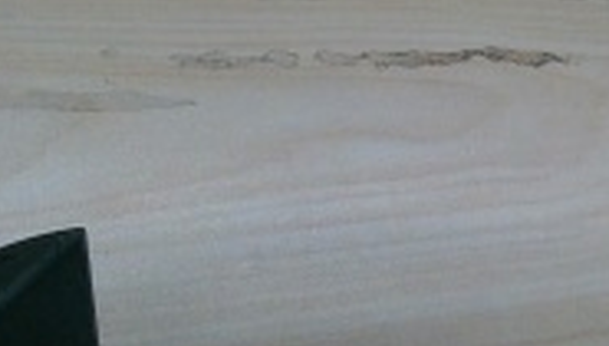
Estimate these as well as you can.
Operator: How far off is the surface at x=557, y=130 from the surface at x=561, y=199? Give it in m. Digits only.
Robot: 0.021
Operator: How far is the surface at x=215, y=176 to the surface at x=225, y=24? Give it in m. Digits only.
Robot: 0.044
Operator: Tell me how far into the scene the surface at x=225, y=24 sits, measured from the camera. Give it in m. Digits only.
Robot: 0.183
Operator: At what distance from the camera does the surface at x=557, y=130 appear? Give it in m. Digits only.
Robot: 0.178
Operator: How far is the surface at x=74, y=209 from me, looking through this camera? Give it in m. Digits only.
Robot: 0.153
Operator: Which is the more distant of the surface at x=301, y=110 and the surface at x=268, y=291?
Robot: surface at x=301, y=110
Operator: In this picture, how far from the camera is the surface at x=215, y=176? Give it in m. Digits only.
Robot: 0.161
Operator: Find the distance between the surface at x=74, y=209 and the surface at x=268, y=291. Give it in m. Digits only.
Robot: 0.044
